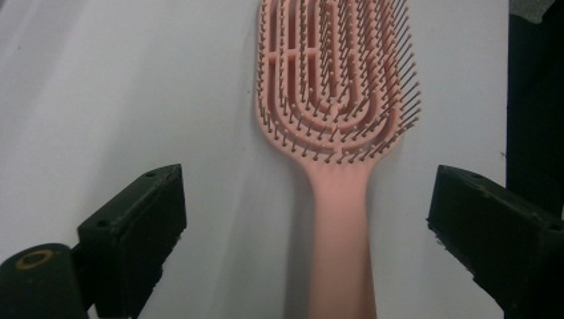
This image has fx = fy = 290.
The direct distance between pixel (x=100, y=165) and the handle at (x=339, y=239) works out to 115 mm.
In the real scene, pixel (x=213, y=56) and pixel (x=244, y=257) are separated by 102 mm, point to point.
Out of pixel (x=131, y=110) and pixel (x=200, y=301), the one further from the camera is pixel (x=131, y=110).
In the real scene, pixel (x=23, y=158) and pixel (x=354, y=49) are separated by 167 mm, point to point.
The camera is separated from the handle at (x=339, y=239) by 103 mm.
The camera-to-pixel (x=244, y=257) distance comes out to 125 mm.
